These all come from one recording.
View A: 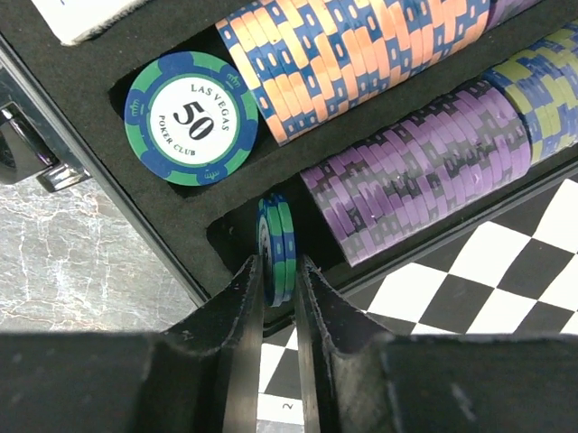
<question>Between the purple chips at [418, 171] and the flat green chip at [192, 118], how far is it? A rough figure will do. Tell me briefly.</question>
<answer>Best guess: 0.07 m.</answer>
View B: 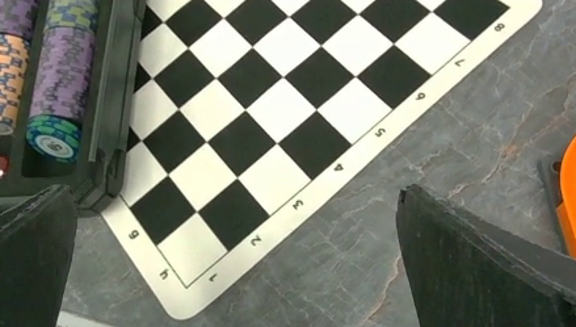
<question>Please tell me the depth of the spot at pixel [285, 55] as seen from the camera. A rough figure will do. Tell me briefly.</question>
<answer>0.42 m.</answer>
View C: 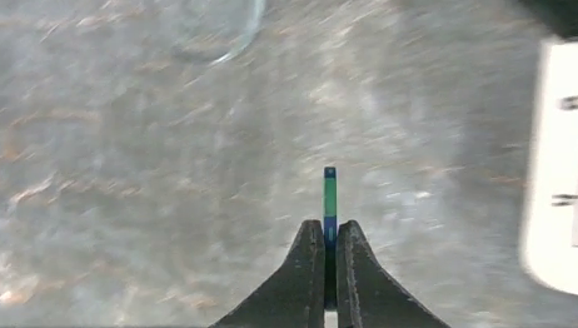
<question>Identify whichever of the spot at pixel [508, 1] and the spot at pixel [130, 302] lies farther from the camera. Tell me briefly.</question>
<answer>I'd go with the spot at pixel [130, 302].</answer>
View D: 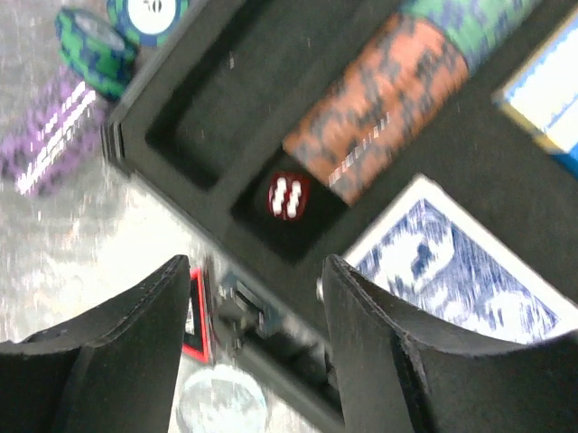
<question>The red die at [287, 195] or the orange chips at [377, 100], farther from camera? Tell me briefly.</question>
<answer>the red die</answer>
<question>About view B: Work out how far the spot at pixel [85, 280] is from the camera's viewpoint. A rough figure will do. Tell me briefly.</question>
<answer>It's roughly 0.40 m from the lens.</answer>
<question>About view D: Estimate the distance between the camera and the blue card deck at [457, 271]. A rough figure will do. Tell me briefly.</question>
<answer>That's 0.17 m.</answer>
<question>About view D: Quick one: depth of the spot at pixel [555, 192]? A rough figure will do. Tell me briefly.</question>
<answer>Approximately 0.17 m.</answer>
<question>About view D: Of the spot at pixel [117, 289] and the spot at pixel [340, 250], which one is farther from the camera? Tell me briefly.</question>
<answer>I'd go with the spot at pixel [117, 289].</answer>
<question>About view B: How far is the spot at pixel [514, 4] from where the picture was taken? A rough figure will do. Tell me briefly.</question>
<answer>Somewhere near 0.41 m.</answer>
